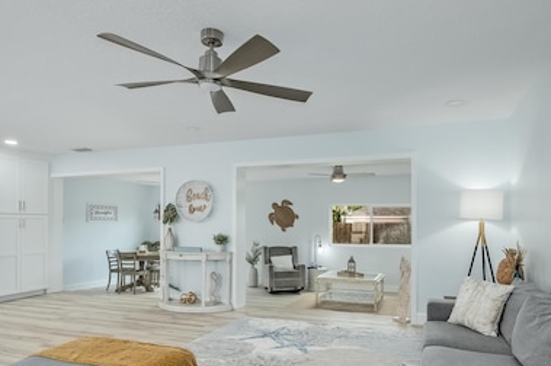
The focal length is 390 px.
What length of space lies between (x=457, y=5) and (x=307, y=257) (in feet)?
21.7

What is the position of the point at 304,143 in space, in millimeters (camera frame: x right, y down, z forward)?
(439, -531, 5607)

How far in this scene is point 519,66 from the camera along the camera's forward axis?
311cm

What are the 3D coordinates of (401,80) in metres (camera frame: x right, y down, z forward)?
(1.13, -0.88, 3.48)

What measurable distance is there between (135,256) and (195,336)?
12.5 feet

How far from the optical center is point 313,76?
3451 millimetres

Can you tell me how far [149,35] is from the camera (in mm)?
2805

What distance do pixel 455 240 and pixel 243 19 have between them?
3.58 meters

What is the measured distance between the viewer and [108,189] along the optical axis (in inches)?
350

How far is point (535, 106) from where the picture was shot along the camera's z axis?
10.9 ft

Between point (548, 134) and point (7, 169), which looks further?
point (7, 169)

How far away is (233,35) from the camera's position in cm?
277

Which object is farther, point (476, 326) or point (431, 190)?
point (431, 190)

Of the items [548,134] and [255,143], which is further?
[255,143]

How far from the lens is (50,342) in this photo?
13.4 ft

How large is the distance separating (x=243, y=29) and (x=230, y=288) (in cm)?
409

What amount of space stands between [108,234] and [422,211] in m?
6.91

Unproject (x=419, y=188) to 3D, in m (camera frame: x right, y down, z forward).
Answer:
(1.84, 0.09, 4.81)

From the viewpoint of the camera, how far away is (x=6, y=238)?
21.1 feet

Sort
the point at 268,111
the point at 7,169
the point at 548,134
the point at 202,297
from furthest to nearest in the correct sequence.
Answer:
1. the point at 7,169
2. the point at 202,297
3. the point at 268,111
4. the point at 548,134

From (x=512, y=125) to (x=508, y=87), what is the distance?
911mm

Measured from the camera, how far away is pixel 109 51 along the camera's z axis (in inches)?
121

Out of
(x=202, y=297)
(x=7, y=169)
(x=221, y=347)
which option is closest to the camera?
(x=221, y=347)
